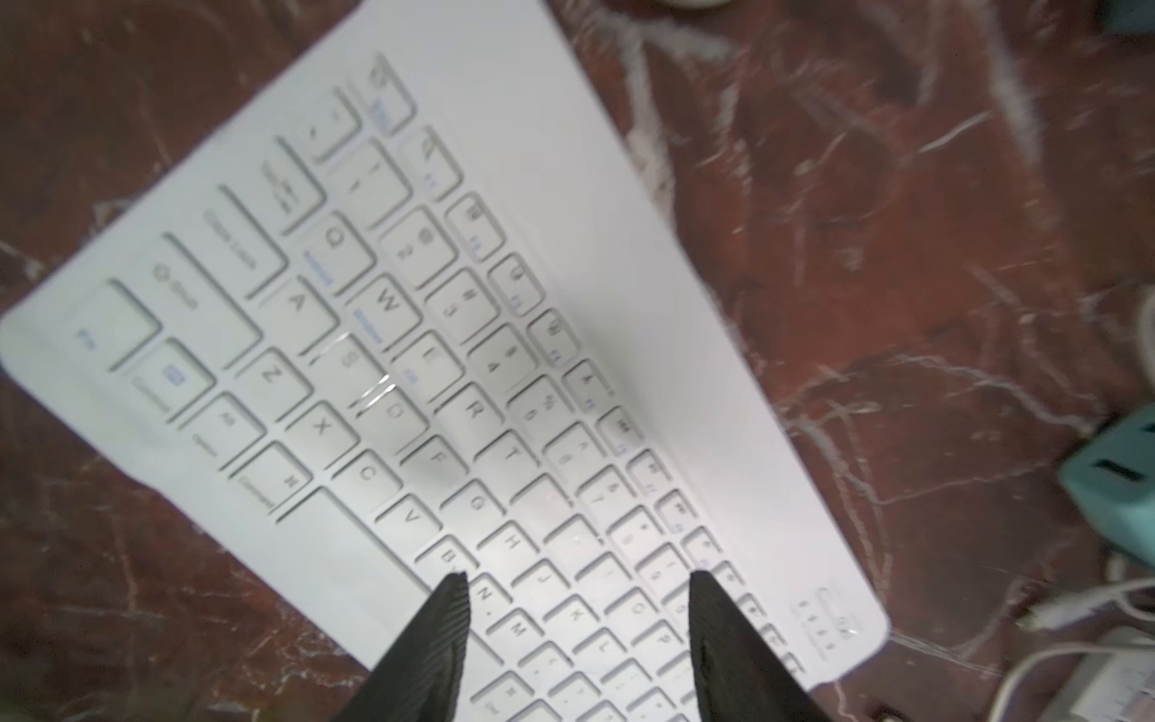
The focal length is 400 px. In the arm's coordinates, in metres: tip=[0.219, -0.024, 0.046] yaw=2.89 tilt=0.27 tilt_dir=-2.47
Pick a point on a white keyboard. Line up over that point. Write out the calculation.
White keyboard: at (437, 350)
Where the gripper would land: (560, 510)
Gap right in the picture ≈ -0.031 m
Gap up in the picture ≈ 0.049 m
Picture right, in the arm's axes = (cos(yaw), sin(yaw)) = (cos(2.89), sin(2.89)) = (-0.969, 0.249)
Picture up, in the arm's axes = (-sin(yaw), cos(yaw)) = (-0.249, -0.969)
Move = gap right × picture right + gap up × picture up = -0.031 × (-0.969, 0.249) + 0.049 × (-0.249, -0.969) = (0.018, -0.055) m
New position = tip + move = (0.219, -0.024) + (0.018, -0.055) = (0.237, -0.079) m
Length of the move = √(0.018² + (-0.055)²) = 0.058 m
Lined up before the move (within 0.02 m)? 0.058 ≥ 0.02, so no
